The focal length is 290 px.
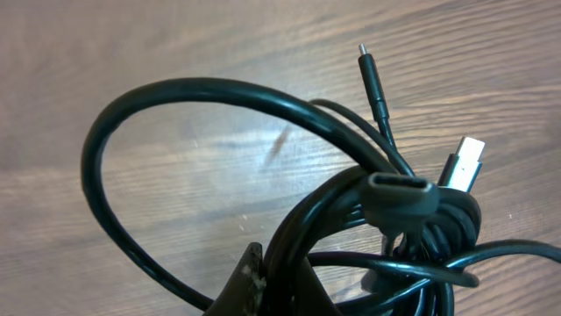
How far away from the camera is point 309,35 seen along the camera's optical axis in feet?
1.041

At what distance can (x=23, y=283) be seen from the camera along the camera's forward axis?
0.251 metres

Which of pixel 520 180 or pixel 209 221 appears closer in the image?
pixel 209 221

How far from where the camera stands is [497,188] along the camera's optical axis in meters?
0.311

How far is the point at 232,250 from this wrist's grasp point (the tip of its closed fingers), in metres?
0.192

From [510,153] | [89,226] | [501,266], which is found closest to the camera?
[89,226]

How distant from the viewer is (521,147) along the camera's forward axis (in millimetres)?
322

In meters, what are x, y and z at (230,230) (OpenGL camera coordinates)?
(-0.049, -0.070, -0.276)

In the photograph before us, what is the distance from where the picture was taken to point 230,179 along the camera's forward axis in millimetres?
284

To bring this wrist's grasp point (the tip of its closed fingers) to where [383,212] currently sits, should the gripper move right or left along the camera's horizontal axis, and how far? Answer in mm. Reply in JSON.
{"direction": "right", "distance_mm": 32}

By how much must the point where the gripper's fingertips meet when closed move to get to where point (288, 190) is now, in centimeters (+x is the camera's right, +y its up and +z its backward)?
(0.8, 0.1, -19.2)

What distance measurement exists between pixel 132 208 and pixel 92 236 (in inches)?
1.69

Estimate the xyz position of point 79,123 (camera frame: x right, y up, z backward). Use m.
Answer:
(-0.199, 0.034, -0.278)

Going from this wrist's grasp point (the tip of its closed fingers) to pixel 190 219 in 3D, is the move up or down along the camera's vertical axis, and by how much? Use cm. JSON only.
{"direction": "down", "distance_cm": 2.5}

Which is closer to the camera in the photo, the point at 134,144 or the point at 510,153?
the point at 134,144

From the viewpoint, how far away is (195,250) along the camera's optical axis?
0.885 feet

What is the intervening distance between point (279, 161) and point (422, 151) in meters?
0.156

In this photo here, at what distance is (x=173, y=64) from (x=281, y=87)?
115mm

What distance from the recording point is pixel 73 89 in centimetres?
28.3

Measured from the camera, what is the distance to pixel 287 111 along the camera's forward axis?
0.250ft

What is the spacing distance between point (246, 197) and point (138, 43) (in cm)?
19.8

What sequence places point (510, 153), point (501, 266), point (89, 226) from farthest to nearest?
point (510, 153), point (501, 266), point (89, 226)

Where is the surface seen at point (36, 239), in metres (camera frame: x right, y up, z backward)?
(-0.224, -0.074, -0.258)

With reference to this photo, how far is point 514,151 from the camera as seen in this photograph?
0.320 meters

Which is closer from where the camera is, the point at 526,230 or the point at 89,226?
the point at 89,226

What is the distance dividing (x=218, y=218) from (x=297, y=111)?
22.2 centimetres

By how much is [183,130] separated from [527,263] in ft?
1.269
